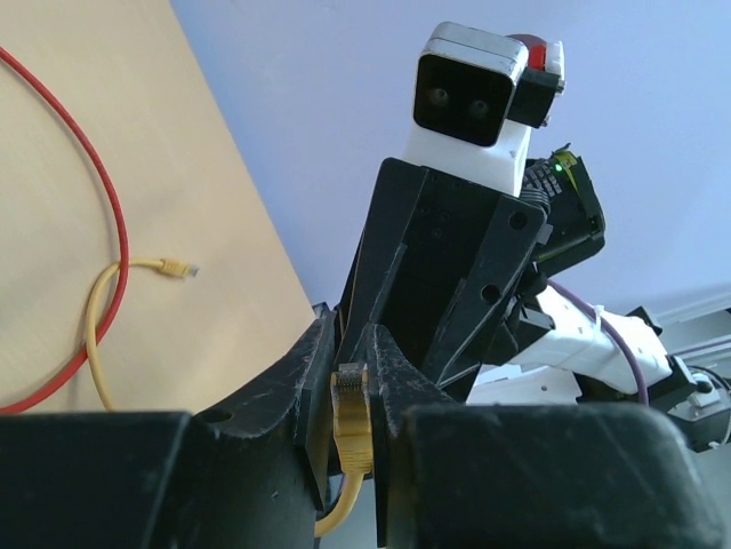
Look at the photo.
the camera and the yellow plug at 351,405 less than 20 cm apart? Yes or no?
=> Yes.
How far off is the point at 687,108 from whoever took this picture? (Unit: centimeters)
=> 67.2 cm.
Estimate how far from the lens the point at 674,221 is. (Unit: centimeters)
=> 76.8 cm.
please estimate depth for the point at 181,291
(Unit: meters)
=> 0.423 m.
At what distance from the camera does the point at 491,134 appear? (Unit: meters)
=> 0.202 m.
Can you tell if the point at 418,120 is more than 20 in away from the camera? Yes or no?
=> No.
